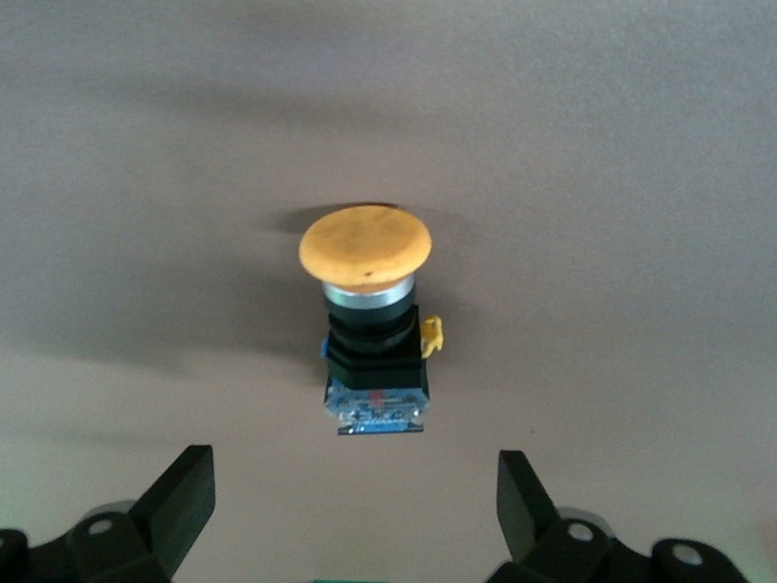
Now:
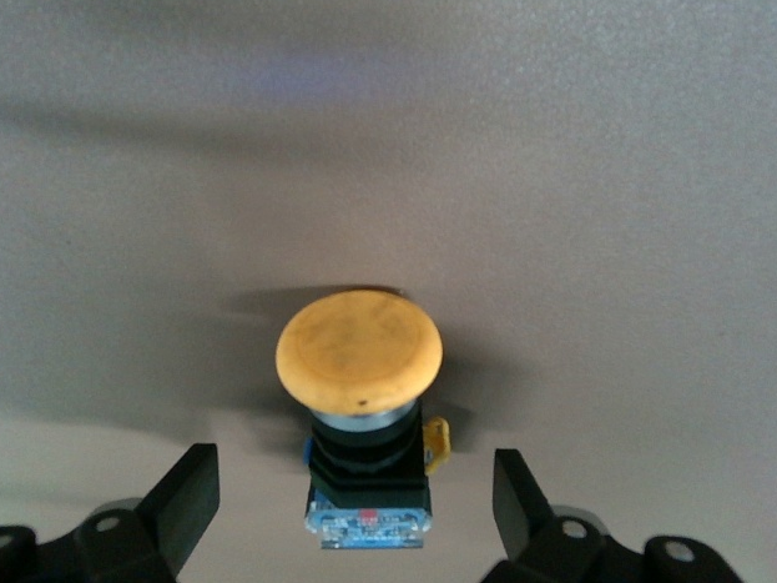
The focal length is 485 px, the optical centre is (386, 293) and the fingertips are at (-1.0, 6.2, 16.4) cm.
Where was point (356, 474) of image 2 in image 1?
[365, 355]
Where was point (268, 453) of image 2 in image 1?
[280, 377]
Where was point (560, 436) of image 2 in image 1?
[539, 339]
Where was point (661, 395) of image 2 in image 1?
[622, 299]
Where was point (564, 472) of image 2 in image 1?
[545, 376]
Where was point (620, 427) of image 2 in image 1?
[590, 331]
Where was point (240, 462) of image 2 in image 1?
[251, 394]
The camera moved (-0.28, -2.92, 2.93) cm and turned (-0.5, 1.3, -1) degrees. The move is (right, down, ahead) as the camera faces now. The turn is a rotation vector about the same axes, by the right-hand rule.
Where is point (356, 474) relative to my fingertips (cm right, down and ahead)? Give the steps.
Match in image 1: (365, 355)
Lens distortion: small
With the camera's turn undone = (365, 355) rotated by (0.5, -1.3, 1) degrees = (353, 350)
Disparity in y = 350 - 474 = -124 px
Pixels from centre = 350 - 293 = 57 px
Depth = (focal length * move down - pixels from centre * move ahead) / disparity = (485 * (-2.92) - 57 * 2.93) / (-124) = (-1416.2 - 167.01) / (-124) = -1583.21 / (-124) = 12.8 cm
Right of the camera = (x - centre x) * depth / focal length = (356 - 386) * 12.8 / 485 = -0.8 cm
Down from the camera = (y - centre y) * depth / focal length = (474 - 293) * 12.8 / 485 = 4.8 cm
From the fingertips = (right, down, depth) - fingertips = (-0.8, 4.8, 12.8) - (-1.0, 6.2, 16.4) = (0.2, -1.4, -3.6) cm
Would the fingertips close on that exact spot? maybe
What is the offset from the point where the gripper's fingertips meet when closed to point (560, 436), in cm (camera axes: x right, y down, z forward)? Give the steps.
Match in image 1: (539, 339)
Lens distortion: small
With the camera's turn undone = (539, 339) rotated by (0.5, -1.3, 1) degrees = (526, 337)
Disparity in y = 337 - 436 = -99 px
Pixels from centre = 337 - 293 = 44 px
Depth = (focal length * move down - pixels from centre * move ahead) / disparity = (485 * (-2.92) - 44 * 2.93) / (-99) = (-1416.2 - 128.92) / (-99) = -1545.12 / (-99) = 15.6 cm
Right of the camera = (x - centre x) * depth / focal length = (560 - 386) * 15.6 / 485 = 5.6 cm
Down from the camera = (y - centre y) * depth / focal length = (436 - 293) * 15.6 / 485 = 4.6 cm
From the fingertips = (right, down, depth) - fingertips = (5.6, 4.6, 15.6) - (-1.0, 6.2, 16.4) = (6.6, -1.6, -0.8) cm
Would the fingertips close on that exact spot? no
